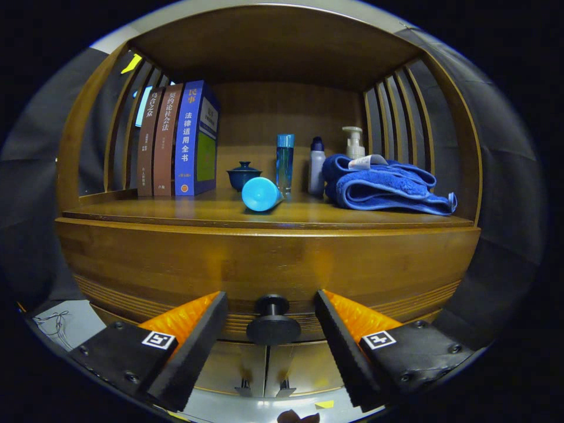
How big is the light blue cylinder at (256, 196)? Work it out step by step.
Actual size ≈ 3.4 cm
Opposite edges: (245, 205), (274, 183)
Size in pixels = √((274 − 245)² + (205 − 183)²) = 36 px
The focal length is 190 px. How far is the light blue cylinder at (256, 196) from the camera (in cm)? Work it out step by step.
Depth = focal length × actual size / size in pixels = 190 × 3.4 / 36 = 17.9 cm
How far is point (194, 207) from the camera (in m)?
0.198
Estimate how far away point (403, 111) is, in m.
0.275
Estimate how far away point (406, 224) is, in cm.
14.9
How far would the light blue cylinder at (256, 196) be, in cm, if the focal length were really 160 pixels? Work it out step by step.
Depth = focal length × actual size / size in pixels = 160 × 3.4 / 36 = 15.1 cm
